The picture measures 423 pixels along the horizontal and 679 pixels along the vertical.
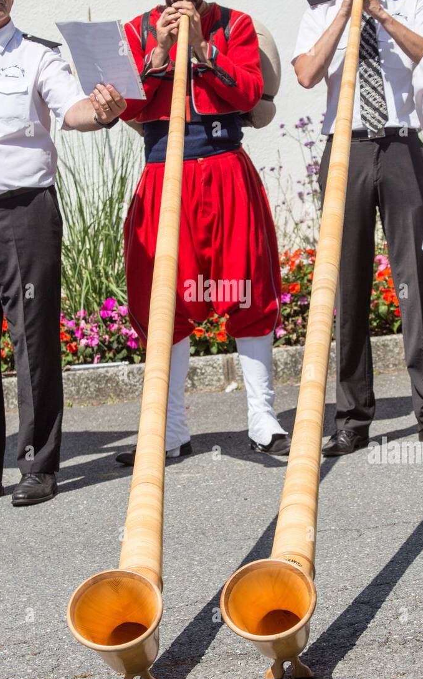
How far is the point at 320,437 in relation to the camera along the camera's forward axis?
317 cm

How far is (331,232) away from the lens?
12.0 ft

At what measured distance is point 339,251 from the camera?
361cm

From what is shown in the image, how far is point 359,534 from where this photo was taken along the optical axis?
170 inches

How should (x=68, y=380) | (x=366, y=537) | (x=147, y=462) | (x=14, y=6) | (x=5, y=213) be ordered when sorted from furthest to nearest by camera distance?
(x=14, y=6) > (x=68, y=380) > (x=5, y=213) > (x=366, y=537) > (x=147, y=462)

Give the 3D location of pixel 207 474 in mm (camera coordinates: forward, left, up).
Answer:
(5308, 17, -630)

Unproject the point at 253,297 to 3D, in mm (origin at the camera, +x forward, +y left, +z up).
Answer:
(5442, -201, 202)

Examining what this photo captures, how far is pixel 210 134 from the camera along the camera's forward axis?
212 inches

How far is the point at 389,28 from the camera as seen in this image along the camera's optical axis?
4.92m

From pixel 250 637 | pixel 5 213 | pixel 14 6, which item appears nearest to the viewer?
pixel 250 637

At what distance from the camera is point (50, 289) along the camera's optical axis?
515cm

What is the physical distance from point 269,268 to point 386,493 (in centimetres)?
131

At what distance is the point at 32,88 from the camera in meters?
5.02

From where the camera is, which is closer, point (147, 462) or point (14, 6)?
point (147, 462)

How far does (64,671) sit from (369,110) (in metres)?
3.14

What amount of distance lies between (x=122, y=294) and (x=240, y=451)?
8.19 feet

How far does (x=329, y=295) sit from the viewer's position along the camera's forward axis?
348cm

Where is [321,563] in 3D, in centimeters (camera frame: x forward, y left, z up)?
(404, -39, -79)

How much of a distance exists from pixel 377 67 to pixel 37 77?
161 cm

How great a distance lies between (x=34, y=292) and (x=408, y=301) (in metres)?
1.80

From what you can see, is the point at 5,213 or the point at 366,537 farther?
the point at 5,213
